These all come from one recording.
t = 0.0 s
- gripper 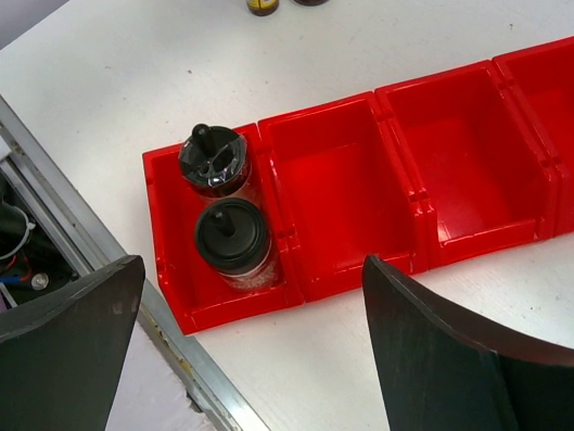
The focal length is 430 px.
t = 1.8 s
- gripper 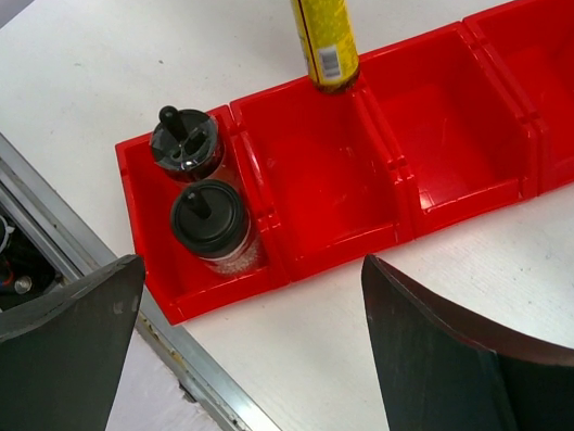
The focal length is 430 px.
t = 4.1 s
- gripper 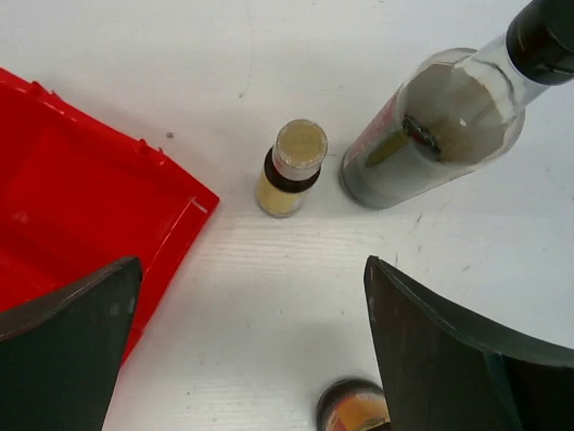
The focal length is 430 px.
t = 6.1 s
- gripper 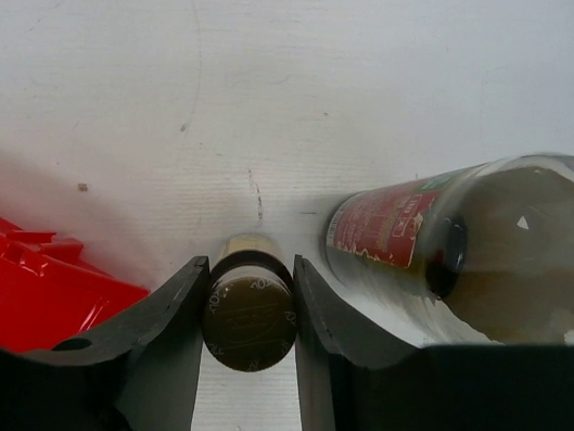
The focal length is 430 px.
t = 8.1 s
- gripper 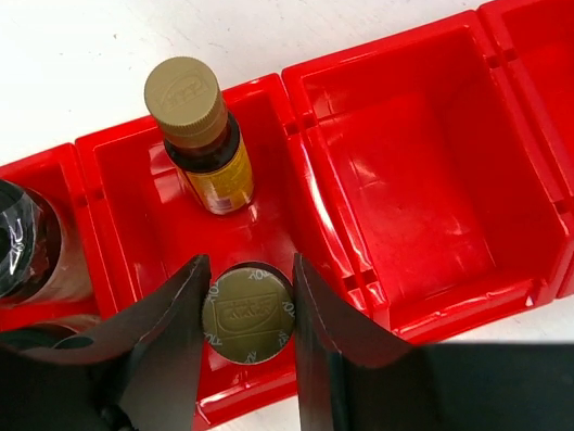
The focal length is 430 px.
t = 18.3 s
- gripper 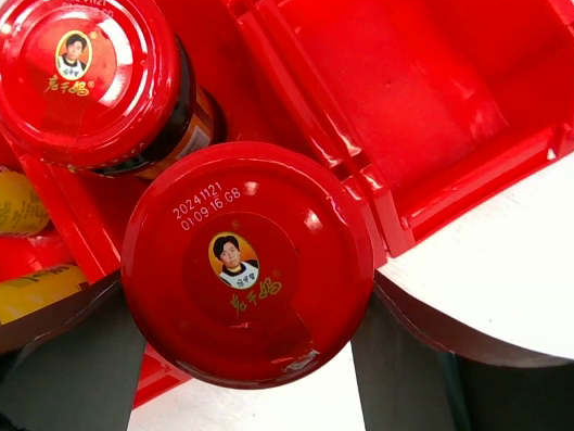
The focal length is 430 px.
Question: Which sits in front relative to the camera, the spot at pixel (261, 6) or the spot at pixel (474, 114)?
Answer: The spot at pixel (261, 6).

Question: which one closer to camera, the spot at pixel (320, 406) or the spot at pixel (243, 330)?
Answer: The spot at pixel (243, 330).

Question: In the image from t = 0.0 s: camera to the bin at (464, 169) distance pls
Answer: ~469 millimeters.

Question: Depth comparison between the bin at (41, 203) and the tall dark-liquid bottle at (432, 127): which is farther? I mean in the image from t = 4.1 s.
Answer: The bin.

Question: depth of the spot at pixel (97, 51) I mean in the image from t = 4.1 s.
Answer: ~376 millimeters.

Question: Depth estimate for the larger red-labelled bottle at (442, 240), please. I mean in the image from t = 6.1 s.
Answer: ~119 millimeters.

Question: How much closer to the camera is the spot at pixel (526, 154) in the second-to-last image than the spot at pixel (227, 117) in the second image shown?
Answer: 172 millimeters.

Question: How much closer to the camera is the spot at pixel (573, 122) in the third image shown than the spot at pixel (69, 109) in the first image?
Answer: 142 millimeters.

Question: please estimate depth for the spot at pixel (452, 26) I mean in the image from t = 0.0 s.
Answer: ~545 millimeters.

